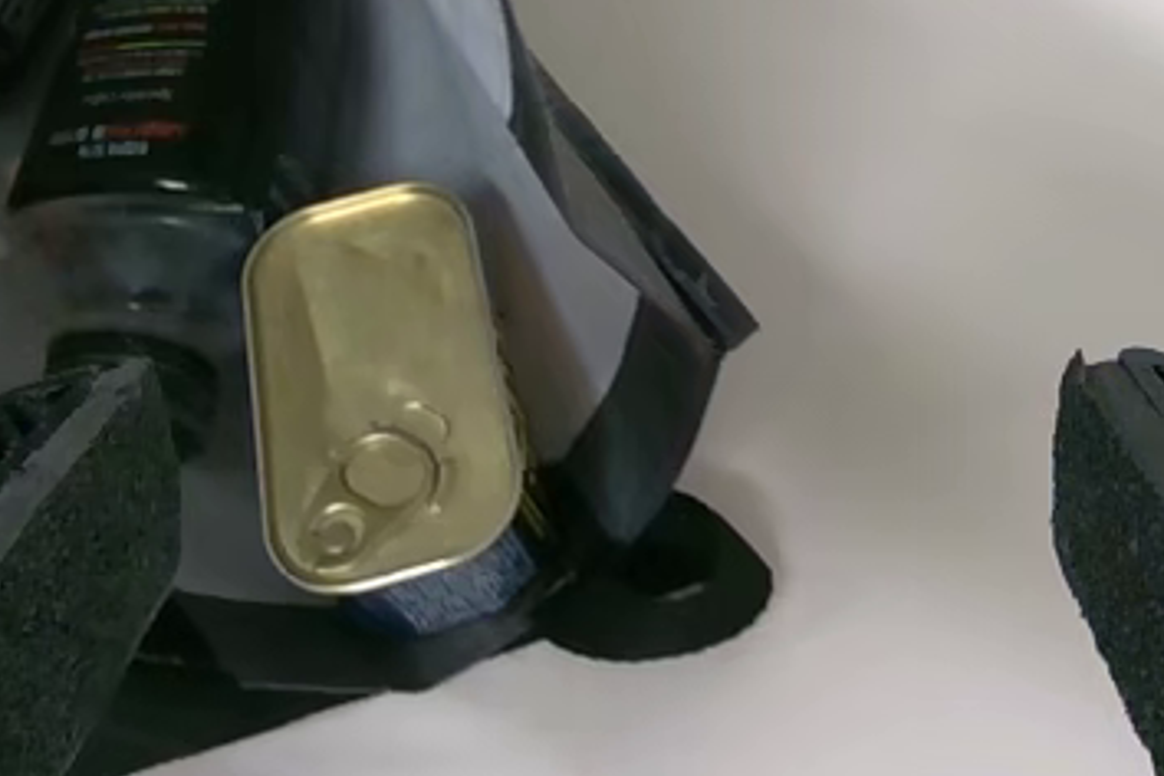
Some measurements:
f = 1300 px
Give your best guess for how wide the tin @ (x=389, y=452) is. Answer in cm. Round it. 6 centimetres or so.
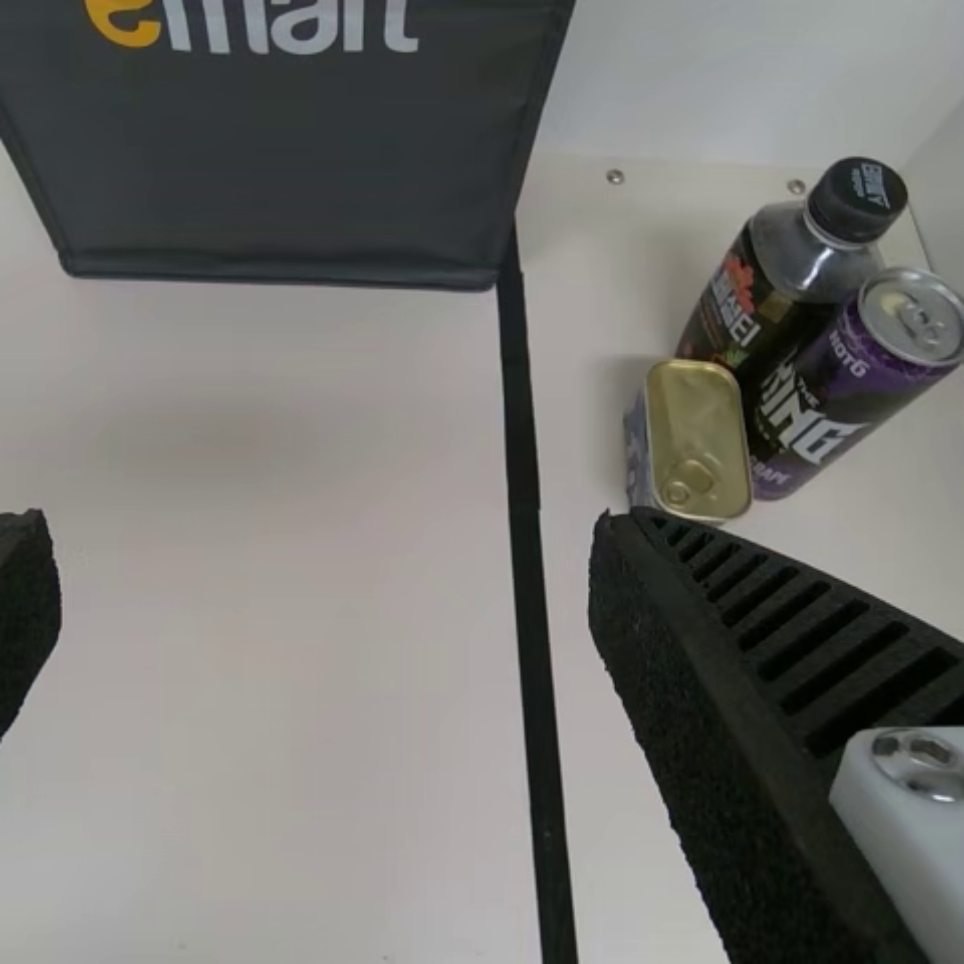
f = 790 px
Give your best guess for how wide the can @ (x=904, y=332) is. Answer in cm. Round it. 5 centimetres or so.
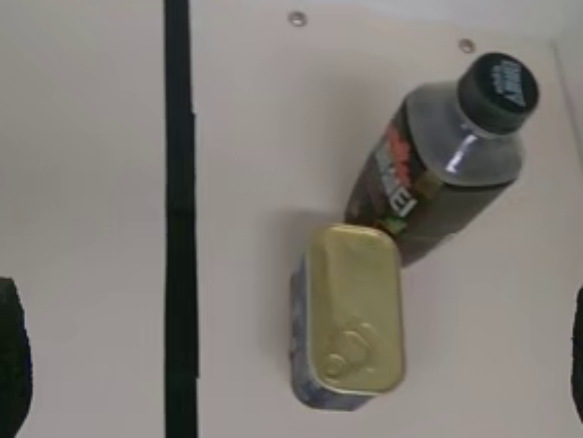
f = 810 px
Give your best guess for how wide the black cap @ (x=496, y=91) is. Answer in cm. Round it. 4 centimetres or so.
